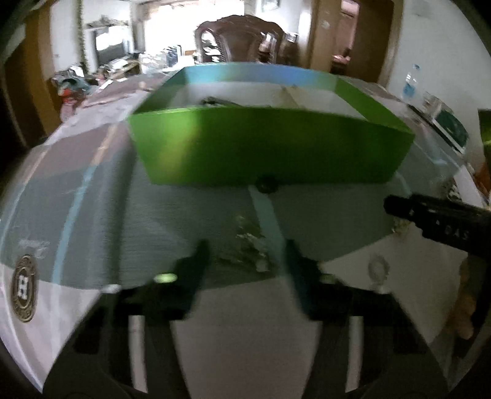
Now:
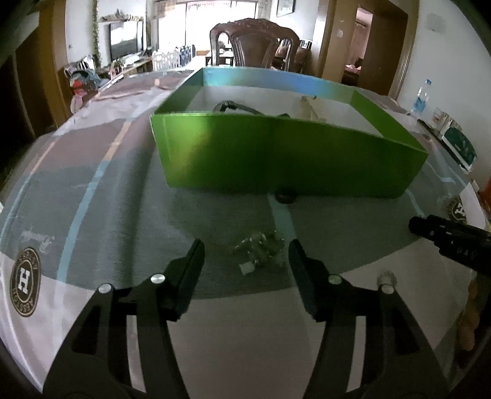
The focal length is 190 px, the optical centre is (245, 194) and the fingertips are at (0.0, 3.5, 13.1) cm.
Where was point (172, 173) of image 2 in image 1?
[155, 171]
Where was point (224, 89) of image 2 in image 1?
[206, 86]
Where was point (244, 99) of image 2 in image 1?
[226, 94]
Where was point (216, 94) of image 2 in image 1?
[198, 91]
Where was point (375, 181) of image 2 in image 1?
[360, 166]
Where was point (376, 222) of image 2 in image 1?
[364, 207]
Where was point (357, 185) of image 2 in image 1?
[342, 171]
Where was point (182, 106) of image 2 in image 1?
[162, 105]
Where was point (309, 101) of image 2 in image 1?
[288, 90]
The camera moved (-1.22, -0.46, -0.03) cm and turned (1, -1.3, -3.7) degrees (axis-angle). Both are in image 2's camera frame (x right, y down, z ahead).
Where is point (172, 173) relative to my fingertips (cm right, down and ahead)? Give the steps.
Match in image 1: (155, 171)
Lens distortion: too large to triangulate
Depth by eye ≈ 15.1 cm
Right of the camera ≈ -6.1 cm
Down from the camera ≈ -1.8 cm
From the fingertips = (right, down, depth) - fingertips = (-6.1, -1.8, 15.1) - (0.0, 3.5, 13.1) = (-6.1, -5.3, 2.0) cm
Between the fingers? no
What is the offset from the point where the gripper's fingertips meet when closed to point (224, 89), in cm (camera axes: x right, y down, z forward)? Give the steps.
Match in image 1: (206, 86)
Lens distortion: too large to triangulate
Depth by eye ≈ 27.3 cm
Right of the camera ≈ -3.4 cm
Down from the camera ≈ -17.1 cm
From the fingertips = (right, down, depth) - fingertips = (-3.4, -17.1, 27.3) - (0.0, 3.5, 13.1) = (-3.4, -20.6, 14.2) cm
Between the fingers? no
